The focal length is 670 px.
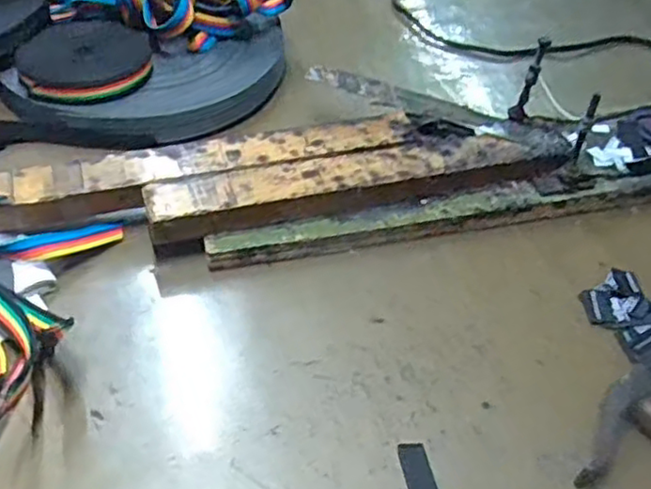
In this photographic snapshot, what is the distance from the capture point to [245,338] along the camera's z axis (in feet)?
1.40

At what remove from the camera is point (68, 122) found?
1.868 ft

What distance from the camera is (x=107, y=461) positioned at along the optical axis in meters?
0.37

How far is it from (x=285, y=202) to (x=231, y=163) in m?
0.05

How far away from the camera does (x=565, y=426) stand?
39.9 centimetres

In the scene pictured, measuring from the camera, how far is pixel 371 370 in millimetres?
421

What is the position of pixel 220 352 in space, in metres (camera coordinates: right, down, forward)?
(-0.066, 0.068, 0.420)

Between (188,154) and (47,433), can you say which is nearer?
(47,433)

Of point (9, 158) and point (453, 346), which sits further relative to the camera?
point (9, 158)

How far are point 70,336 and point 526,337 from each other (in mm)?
298

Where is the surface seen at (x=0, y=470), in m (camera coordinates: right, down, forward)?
(-0.173, 0.120, 0.356)

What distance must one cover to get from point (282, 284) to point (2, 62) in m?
0.33

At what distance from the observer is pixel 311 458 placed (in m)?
0.38

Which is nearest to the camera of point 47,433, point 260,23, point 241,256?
point 47,433

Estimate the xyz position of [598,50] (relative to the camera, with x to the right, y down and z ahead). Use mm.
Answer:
(281, -199, 686)

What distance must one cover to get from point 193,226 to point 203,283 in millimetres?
40

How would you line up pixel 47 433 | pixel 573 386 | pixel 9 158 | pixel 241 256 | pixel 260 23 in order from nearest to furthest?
pixel 47 433 → pixel 573 386 → pixel 241 256 → pixel 9 158 → pixel 260 23

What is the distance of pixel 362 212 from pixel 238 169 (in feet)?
0.31

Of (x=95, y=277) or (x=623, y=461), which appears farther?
(x=95, y=277)

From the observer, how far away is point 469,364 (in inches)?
16.98

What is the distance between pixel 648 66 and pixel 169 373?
561 millimetres

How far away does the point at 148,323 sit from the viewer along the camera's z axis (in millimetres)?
435

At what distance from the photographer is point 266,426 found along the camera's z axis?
0.39 metres
